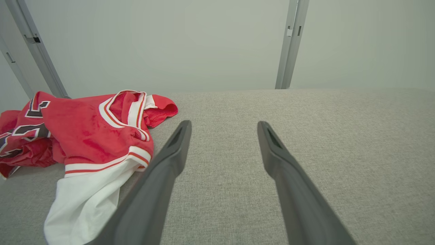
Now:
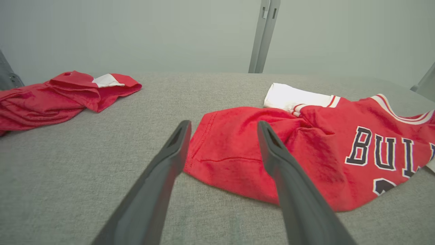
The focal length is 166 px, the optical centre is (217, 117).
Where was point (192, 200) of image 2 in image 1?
[246, 208]
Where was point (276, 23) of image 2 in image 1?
[301, 40]
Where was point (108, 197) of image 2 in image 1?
[173, 204]
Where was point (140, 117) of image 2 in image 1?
hidden
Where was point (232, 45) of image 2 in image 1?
[259, 63]
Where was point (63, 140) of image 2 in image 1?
hidden
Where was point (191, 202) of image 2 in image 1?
[245, 210]
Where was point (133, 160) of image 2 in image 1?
[188, 172]
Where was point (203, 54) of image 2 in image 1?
[230, 73]
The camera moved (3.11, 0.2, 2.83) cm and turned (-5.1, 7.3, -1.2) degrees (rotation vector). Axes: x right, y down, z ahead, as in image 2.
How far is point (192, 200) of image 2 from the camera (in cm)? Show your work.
Same point in image 1: (246, 208)
Lens distortion: small
Without the rotation = (246, 208) rotated by (5.1, -7.3, 1.2) degrees = (222, 189)
Parallax in x = 222 − 192 = 30 px
Pixels from centre = 222 − 217 = 5 px
Depth = (focal length × move right − pixels from centre × move ahead) / parallax = (166 × 3.11 − 5 × 2.83) / 30 = (516.26 − 14.15) / 30 = 502.11 / 30 = 16.7 cm
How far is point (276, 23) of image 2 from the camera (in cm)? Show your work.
Same point in image 1: (301, 40)
Lens distortion: small
Without the rotation = (301, 40) rotated by (5.1, -7.3, 1.2) degrees = (281, 28)
Parallax in x = 281 − 276 = 5 px, too small to triangulate
Depth ≈ 65.0 cm
